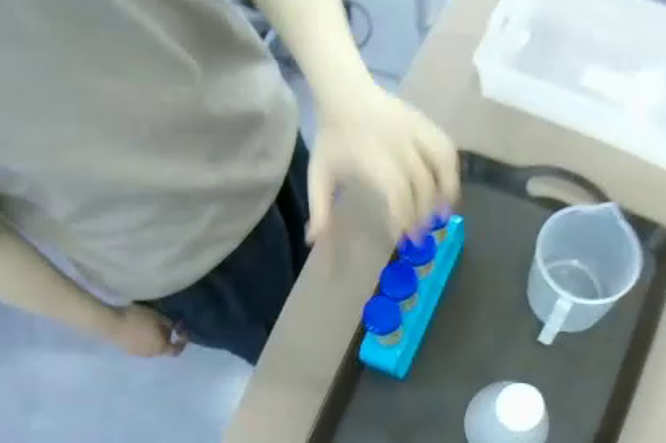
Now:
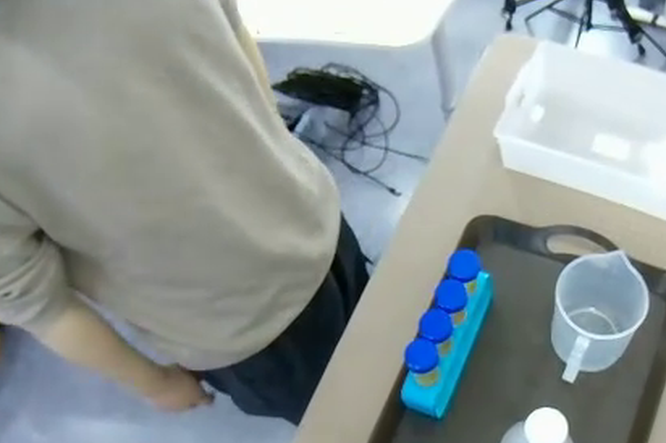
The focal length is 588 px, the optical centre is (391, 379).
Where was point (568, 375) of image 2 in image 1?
[545, 338]
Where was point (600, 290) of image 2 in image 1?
[586, 244]
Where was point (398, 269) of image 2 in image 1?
[359, 205]
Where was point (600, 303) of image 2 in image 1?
[585, 257]
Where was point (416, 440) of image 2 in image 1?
[375, 402]
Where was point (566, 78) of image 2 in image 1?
[555, 3]
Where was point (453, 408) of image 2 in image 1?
[416, 366]
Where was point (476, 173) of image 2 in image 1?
[449, 103]
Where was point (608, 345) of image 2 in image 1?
[592, 309]
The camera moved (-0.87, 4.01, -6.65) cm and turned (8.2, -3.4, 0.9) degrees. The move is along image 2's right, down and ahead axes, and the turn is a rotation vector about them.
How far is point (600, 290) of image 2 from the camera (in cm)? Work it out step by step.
In image 1: (586, 244)
Lens distortion: too large to triangulate
Depth by eye ≈ 62.9 cm
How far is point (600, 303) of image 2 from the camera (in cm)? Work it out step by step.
In image 1: (585, 257)
Lens distortion: too large to triangulate
Depth by eye ≈ 66.1 cm
